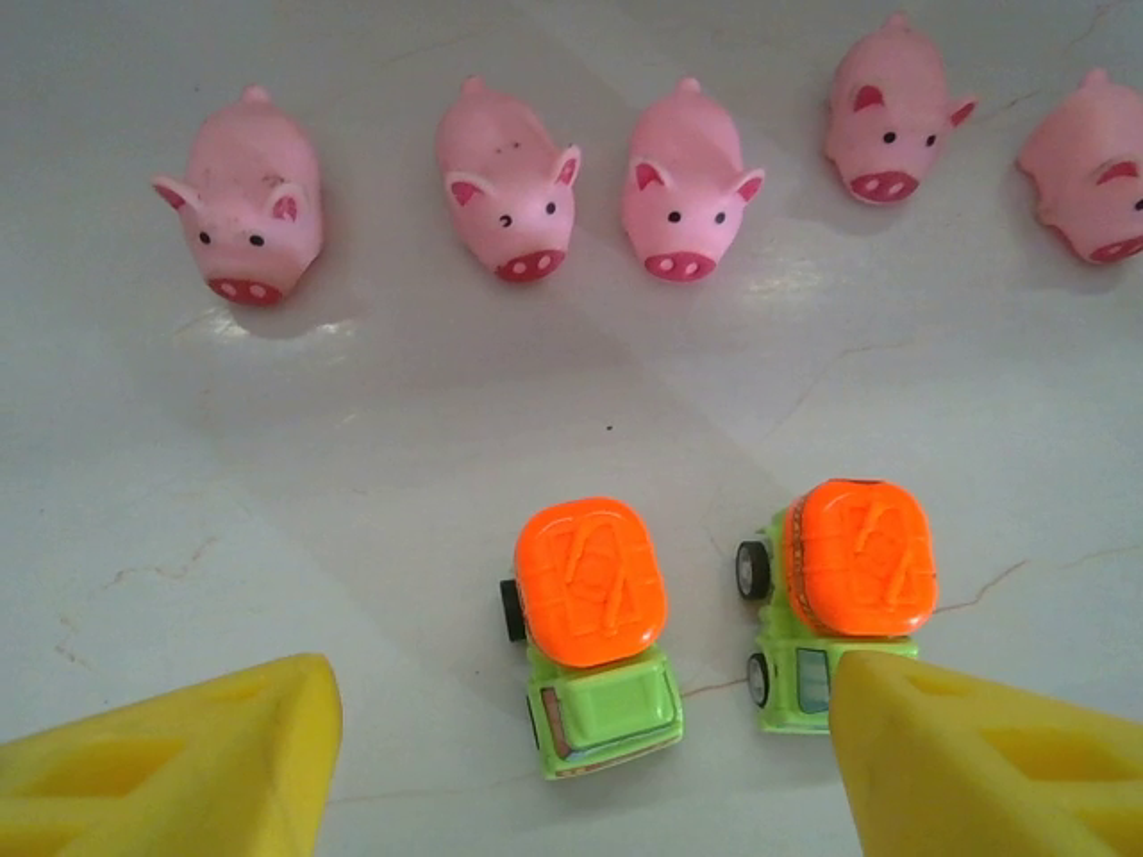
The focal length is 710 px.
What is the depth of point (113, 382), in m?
0.166
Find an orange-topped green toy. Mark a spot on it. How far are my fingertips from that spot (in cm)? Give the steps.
Where the fingertips would meet: at (584, 689), depth ≈ 9.4 cm
Orange-topped green toy: at (584, 599), depth ≈ 12.2 cm
Forward = object depth − fingertip depth = 12.2 − 9.4 = 2.8 cm
Right of the fingertips ≈ 0.1 cm
Down from the fingertips ≈ -0.5 cm
Total distance = √(forward² + right² + down²) = √(2.8² + 0.1² + (-0.5)²) = 2.8 cm
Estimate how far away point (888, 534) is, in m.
0.129
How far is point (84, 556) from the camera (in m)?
0.152
